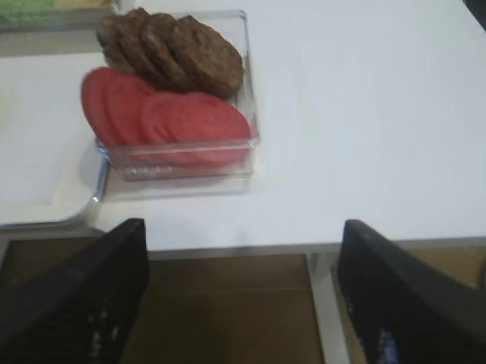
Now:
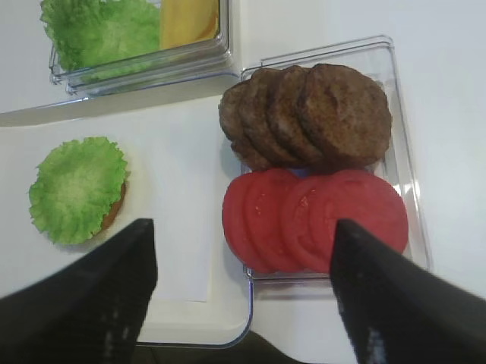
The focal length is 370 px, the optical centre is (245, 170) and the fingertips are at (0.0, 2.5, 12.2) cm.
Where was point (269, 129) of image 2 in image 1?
[140, 42]
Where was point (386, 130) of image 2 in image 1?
[239, 74]
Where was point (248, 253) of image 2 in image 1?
[103, 122]
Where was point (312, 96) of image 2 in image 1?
[180, 28]
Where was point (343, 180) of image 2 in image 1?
[199, 97]
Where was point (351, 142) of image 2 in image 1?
[209, 68]
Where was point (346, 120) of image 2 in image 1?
[207, 54]
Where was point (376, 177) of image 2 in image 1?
[227, 102]
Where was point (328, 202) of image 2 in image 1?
[184, 109]
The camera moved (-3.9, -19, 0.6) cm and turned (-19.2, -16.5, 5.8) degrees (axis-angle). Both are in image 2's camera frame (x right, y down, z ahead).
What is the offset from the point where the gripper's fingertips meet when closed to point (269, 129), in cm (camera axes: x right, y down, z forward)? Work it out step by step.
Match in image 1: (140, 42)
Lens distortion: small
With the camera's turn undone = (140, 42) rotated by (19.2, 16.5, -5.8) degrees = (220, -103)
Parallax in y = -103 - 129 = -232 px
Pixels from centre = -103 - 170 = -273 px
Depth = (focal length * move down - pixels from centre * move ahead) / parallax = (370 * (-19) - (-273) * 0.6) / (-232) = (-7030 - (-163.8)) / (-232) = -6866.2 / (-232) = 29.6 cm
Right of the camera = (x - centre x) * depth / focal length = (269 - 245) * 29.6 / 370 = 1.9 cm
Down from the camera = (y - centre y) * depth / focal length = (129 - 170) * 29.6 / 370 = -3.3 cm
From the fingertips = (right, down, depth) - fingertips = (1.9, -3.3, 29.6) - (0.0, 2.5, 12.2) = (1.9, -5.8, 17.4) cm
Between the fingers? no
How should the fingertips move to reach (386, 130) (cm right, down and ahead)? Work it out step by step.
Match in image 1: (239, 74)
Lens distortion: small
With the camera's turn undone = (239, 74) rotated by (19.2, 16.5, -5.8) degrees = (338, -89)
Parallax in y = -89 - 130 = -219 px
Pixels from centre = -89 - 170 = -259 px
Depth = (focal length * move down - pixels from centre * move ahead) / parallax = (370 * (-19) - (-259) * 0.6) / (-219) = (-7030 - (-155.4)) / (-219) = -6874.6 / (-219) = 31.4 cm
Right of the camera = (x - centre x) * depth / focal length = (386 - 245) * 31.4 / 370 = 12.0 cm
Down from the camera = (y - centre y) * depth / focal length = (130 - 170) * 31.4 / 370 = -3.4 cm
From the fingertips = (right, down, depth) - fingertips = (12.0, -3.4, 31.4) - (0.0, 2.5, 12.2) = (12.0, -5.9, 19.2) cm
Between the fingers? no
